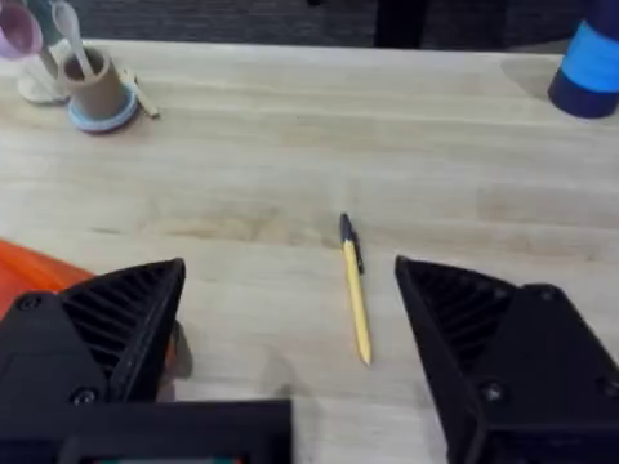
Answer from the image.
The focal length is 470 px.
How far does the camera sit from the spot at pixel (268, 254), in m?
The spot at pixel (268, 254) sits about 0.446 metres away.
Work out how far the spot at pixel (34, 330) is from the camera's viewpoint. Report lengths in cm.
12.6 centimetres from the camera.
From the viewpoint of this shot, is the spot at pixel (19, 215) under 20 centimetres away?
no
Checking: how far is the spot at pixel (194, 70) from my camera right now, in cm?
It's roughly 60.1 centimetres from the lens.
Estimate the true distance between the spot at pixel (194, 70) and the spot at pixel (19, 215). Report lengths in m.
Looks like 0.276 metres.
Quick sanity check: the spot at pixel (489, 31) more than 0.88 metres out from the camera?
yes
